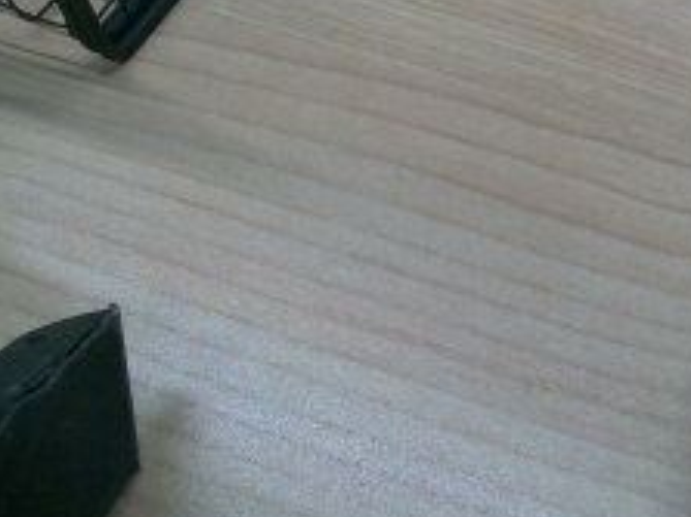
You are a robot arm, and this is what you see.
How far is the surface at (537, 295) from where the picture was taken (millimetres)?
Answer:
It's 106 millimetres away.
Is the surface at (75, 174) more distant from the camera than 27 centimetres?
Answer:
no
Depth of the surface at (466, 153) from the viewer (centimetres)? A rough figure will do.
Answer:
That's 12 centimetres.
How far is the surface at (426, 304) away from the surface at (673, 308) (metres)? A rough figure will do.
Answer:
0.04 metres
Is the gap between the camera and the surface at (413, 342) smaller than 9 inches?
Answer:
yes
